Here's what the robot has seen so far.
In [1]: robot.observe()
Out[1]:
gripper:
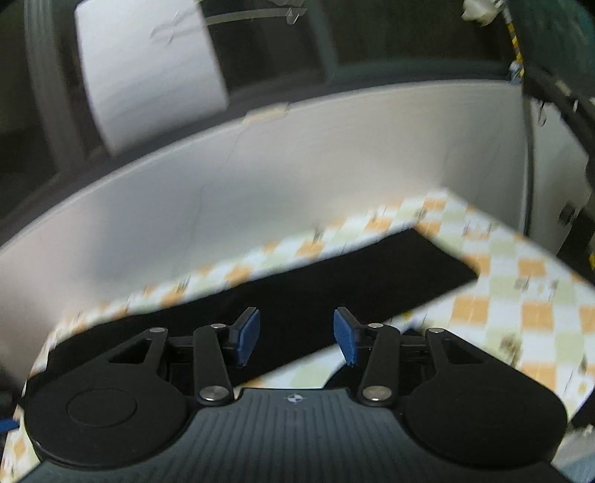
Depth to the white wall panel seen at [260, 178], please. 21.1 in or so.
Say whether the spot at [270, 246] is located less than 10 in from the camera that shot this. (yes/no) no
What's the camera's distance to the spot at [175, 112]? 21.4 in, roughly.
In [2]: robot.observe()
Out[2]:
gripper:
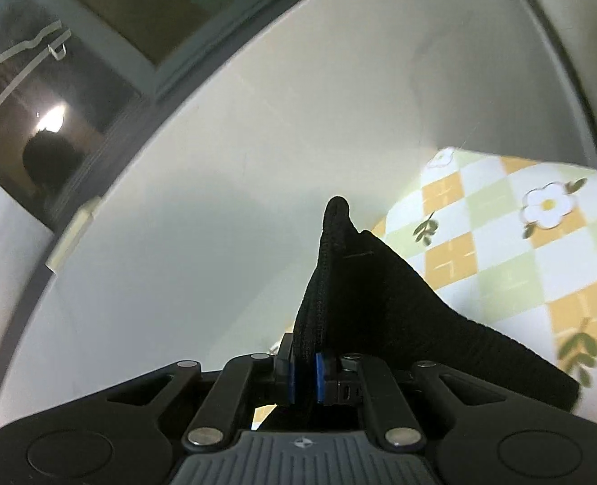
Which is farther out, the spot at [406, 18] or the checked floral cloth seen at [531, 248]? That would be the spot at [406, 18].
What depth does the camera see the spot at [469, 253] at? It's roughly 11.0 in from the lens.
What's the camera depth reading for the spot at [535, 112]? 19.4 in from the camera.
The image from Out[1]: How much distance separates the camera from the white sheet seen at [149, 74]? It's 18.9 in away.
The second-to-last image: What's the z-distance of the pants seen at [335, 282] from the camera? Somewhere near 18.3 in.
